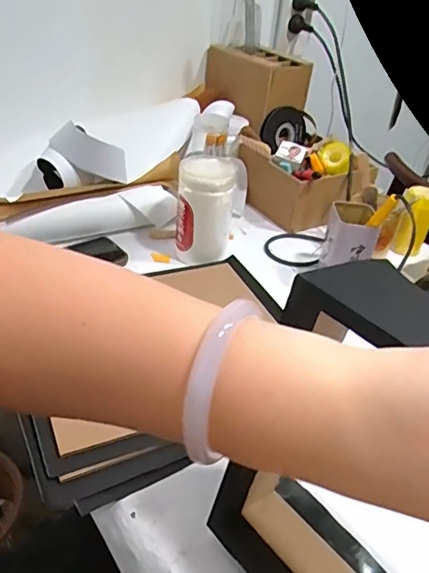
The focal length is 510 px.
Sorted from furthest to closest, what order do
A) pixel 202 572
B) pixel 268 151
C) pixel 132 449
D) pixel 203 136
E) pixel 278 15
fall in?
pixel 278 15 > pixel 268 151 > pixel 203 136 > pixel 132 449 > pixel 202 572

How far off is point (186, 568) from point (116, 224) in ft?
1.74

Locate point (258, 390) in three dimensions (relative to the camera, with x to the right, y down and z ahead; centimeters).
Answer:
(2.0, 4.6, 22.4)

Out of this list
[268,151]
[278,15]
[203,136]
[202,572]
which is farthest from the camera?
[278,15]

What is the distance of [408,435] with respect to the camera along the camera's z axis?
0.21 meters

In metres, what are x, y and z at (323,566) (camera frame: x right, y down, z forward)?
(0.091, 0.235, 0.424)

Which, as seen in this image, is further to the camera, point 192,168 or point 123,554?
point 192,168

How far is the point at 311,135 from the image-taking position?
990mm

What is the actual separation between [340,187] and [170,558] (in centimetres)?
66.6

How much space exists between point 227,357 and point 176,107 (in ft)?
2.63

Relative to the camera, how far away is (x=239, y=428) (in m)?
0.23

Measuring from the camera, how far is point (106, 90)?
868 millimetres

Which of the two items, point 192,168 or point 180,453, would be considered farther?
point 192,168

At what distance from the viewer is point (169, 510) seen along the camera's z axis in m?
0.46

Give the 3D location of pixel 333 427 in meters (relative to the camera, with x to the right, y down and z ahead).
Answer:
(0.051, 0.061, 0.218)

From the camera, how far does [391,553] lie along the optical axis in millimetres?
460

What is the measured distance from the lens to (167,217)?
2.768 feet

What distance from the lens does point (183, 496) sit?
467 millimetres

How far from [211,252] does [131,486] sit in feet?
1.27

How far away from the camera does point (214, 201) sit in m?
0.71

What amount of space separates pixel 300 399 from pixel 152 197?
638mm

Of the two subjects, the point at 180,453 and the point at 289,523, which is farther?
the point at 180,453
